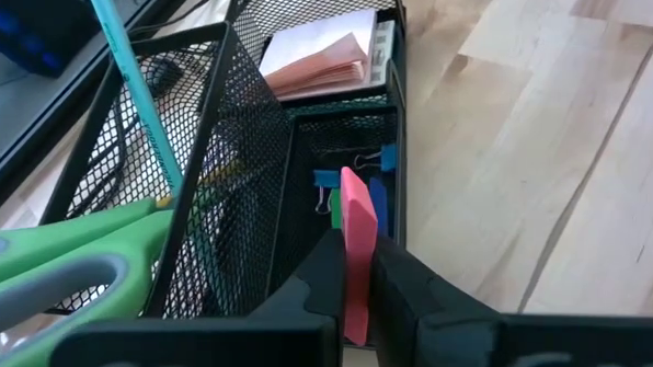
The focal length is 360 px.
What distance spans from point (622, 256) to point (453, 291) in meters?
0.125

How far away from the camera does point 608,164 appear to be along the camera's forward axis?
162mm

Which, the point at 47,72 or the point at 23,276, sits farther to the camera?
the point at 47,72

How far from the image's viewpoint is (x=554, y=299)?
14.6cm

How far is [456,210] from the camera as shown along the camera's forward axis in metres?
0.174

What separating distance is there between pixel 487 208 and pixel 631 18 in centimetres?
13.3

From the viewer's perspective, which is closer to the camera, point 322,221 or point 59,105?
point 322,221

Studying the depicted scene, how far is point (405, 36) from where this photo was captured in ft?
0.743

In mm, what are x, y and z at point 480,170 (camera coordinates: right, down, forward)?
(77, -7, 179)

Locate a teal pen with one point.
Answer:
(132, 70)

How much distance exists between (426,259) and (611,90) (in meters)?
0.125

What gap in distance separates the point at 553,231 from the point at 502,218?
0.021 m

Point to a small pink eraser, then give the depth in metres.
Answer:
[357, 251], 0.087 metres

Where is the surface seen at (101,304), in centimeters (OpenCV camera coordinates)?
(-5.7, 3.0, 8.7)

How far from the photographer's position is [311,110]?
183 mm

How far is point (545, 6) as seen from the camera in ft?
0.689

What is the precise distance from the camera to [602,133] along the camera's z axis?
169 mm

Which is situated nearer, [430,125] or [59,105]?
[430,125]

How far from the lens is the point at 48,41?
2002mm
